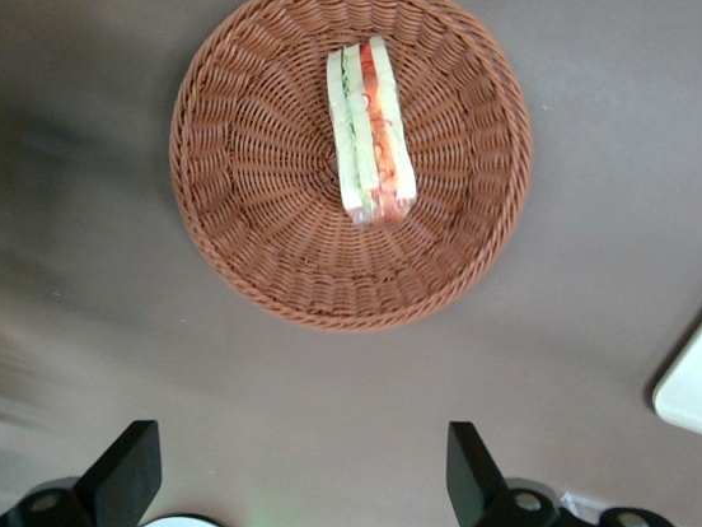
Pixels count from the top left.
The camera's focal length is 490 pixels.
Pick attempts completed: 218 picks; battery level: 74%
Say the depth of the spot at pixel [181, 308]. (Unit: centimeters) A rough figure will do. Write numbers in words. Fifty-two centimetres
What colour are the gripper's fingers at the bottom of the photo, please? Black
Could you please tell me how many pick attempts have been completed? 218 picks
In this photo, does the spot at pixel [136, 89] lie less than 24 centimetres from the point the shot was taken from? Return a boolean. False
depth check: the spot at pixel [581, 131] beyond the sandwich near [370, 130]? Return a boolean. True
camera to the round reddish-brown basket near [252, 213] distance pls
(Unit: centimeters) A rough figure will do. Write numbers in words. Forty-six centimetres
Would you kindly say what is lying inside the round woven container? A sandwich is lying in the basket.
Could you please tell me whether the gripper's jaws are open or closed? Open
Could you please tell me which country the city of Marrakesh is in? Morocco
